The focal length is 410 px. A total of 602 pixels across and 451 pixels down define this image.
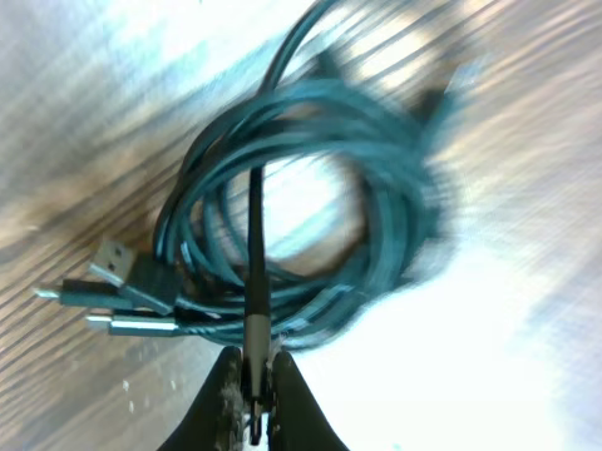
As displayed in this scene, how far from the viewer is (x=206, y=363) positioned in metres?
0.18

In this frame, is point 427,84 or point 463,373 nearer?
point 427,84

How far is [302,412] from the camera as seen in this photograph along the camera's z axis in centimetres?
6.5

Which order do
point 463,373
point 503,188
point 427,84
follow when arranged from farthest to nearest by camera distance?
point 463,373 > point 503,188 > point 427,84

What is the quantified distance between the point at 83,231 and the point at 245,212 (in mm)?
63

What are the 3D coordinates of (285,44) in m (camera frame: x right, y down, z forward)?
(-0.006, -0.068, 0.154)

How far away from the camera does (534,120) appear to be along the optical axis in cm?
18.8

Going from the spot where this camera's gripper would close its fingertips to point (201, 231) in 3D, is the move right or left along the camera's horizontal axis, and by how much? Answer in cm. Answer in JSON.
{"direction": "left", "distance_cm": 3.0}

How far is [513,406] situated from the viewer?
227mm

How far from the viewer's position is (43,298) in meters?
0.15

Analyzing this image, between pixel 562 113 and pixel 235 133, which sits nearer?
pixel 235 133

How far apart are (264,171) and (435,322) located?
11.3 centimetres

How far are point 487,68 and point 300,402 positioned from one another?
0.16 m

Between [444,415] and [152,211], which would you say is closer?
[152,211]

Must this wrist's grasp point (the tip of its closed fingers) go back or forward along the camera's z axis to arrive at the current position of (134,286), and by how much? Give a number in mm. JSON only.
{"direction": "forward", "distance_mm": 34}

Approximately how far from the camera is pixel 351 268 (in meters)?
0.18

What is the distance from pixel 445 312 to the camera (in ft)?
0.66

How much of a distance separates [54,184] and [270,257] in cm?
8.9

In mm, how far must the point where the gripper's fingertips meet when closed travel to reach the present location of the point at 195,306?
62

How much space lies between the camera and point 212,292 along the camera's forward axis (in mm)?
158

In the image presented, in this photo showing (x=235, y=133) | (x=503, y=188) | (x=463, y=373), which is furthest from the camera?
(x=463, y=373)

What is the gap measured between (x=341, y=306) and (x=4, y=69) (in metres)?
0.16

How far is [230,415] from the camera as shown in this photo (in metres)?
0.06

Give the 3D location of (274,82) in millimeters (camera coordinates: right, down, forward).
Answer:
(-11, -55, 155)

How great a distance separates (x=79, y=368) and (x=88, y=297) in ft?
0.17

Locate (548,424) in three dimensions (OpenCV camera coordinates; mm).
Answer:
(137, 110, 237)

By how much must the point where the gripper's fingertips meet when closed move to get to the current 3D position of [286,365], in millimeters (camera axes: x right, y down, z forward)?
(7, -6, -12)
